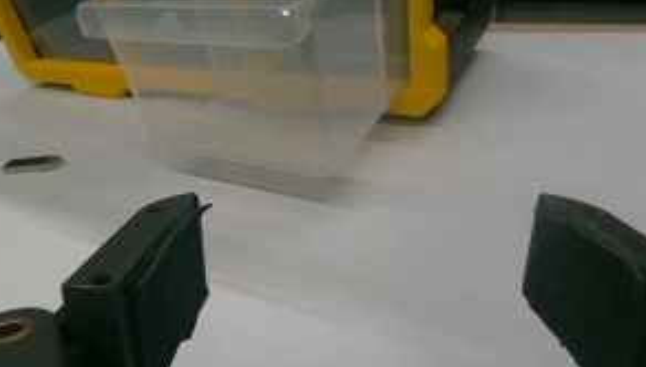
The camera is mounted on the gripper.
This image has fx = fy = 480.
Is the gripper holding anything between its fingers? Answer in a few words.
No, nothing
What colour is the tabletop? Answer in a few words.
White or pale grey
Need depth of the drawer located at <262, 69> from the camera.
It's about 8.0 in away.
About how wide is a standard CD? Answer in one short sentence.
A standard CD is about 12 centimetres across.
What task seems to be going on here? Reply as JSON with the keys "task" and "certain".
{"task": "possibly reaching for or moving a clear plastic container", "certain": false}
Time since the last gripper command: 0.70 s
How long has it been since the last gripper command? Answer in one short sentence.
It has been 0.70 s since the last gripper command.
